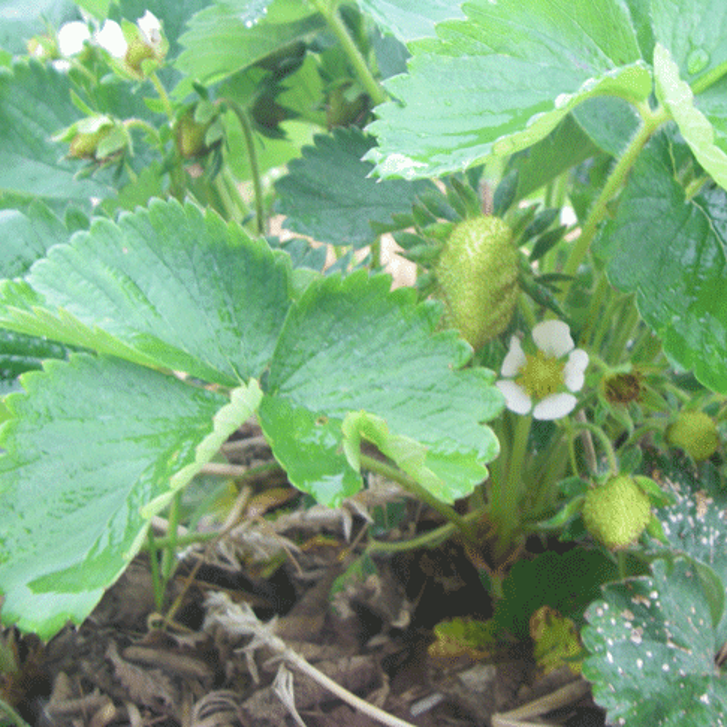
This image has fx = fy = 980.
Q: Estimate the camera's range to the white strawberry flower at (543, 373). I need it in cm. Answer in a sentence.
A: The camera is 24.4 cm from the white strawberry flower at (543, 373).
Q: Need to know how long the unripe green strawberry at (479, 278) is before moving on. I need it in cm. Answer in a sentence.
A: It's 3.0 cm long.
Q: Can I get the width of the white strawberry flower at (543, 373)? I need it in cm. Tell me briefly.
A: Somewhere near 2.4 cm.
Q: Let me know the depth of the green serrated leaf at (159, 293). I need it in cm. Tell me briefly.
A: Estimated at 23.3 cm.
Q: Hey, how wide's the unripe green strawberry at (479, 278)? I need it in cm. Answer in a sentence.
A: My estimate is 1.9 cm.
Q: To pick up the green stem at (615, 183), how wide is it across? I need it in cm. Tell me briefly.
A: Probably around 0.4 cm.
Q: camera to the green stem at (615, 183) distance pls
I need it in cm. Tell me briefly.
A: 22.5 cm.
